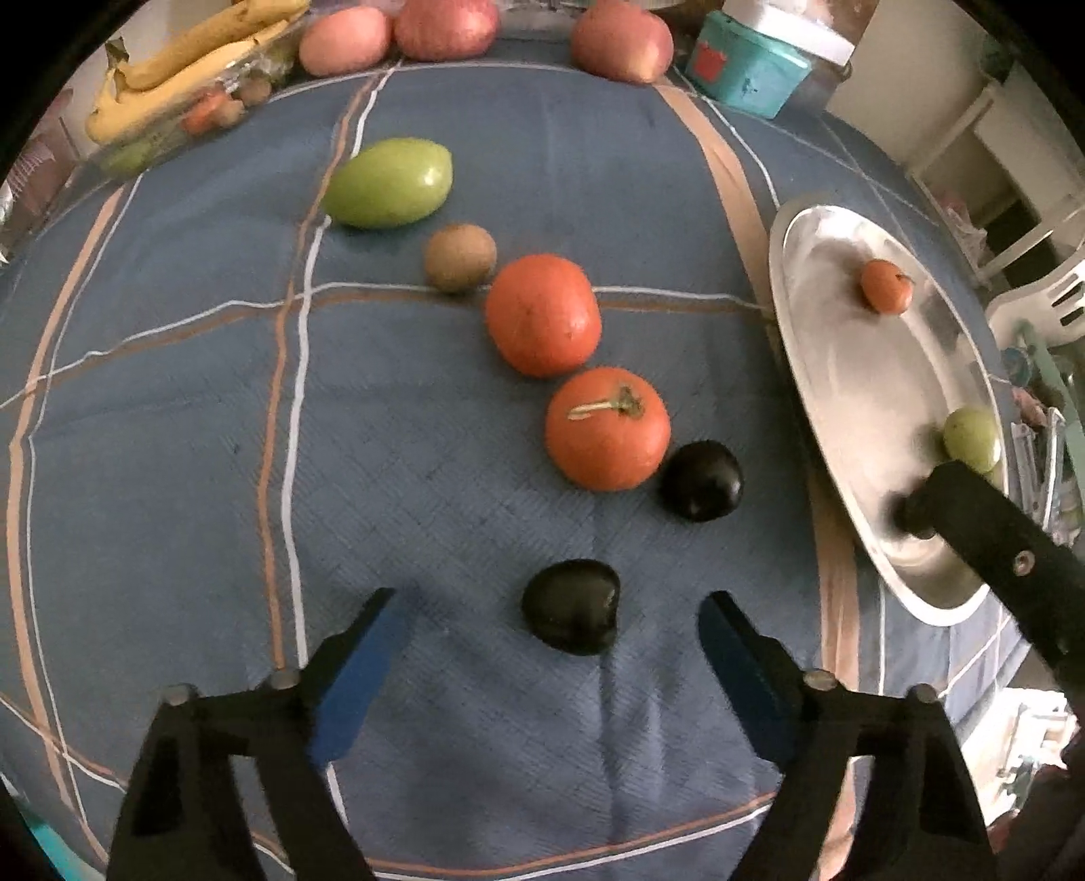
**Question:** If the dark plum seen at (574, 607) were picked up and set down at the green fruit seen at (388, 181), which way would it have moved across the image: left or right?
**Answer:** Left.

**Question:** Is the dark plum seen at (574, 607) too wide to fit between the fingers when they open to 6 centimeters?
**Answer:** Nope.

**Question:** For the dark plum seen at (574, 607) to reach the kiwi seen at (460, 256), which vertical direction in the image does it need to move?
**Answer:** Up.

